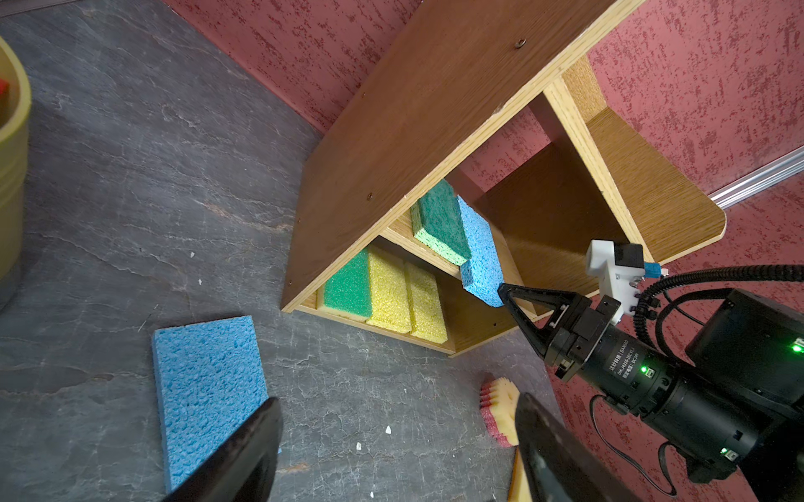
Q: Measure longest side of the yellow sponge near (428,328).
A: 12.3 cm
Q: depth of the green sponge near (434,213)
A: 28.7 cm
